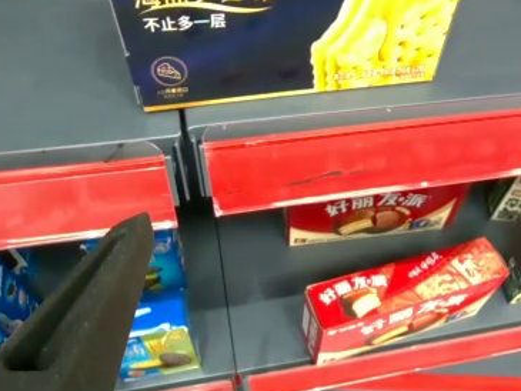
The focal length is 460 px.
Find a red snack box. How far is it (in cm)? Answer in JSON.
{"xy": [384, 303], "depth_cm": 51.1}
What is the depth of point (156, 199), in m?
0.243
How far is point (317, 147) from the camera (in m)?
0.244
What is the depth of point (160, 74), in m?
0.224
